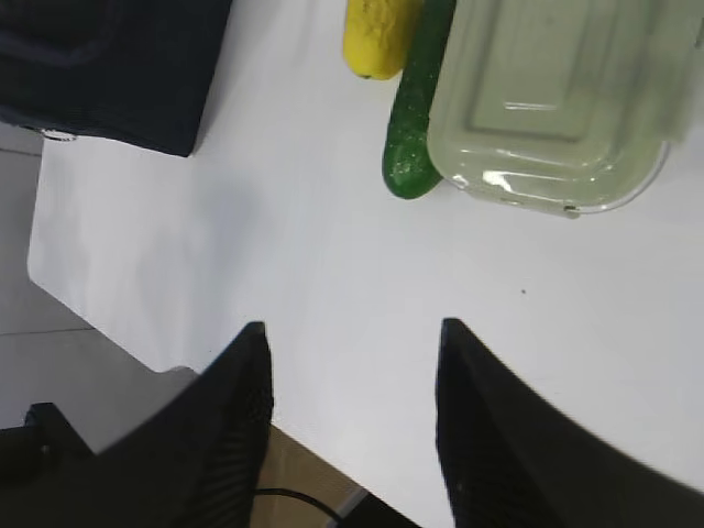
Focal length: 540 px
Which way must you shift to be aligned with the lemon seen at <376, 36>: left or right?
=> Right.
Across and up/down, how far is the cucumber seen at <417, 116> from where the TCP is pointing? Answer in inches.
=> 1.6 in to the right / 0.6 in up.
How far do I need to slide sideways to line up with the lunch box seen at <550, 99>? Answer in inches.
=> 3.3 in to the right.
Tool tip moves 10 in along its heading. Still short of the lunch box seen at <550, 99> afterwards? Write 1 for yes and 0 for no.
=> 0
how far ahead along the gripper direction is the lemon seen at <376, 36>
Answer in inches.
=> 9.1 in.
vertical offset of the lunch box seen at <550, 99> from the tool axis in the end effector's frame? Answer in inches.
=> 1.4 in up.
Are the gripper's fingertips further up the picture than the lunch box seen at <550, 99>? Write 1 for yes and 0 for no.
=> 0.
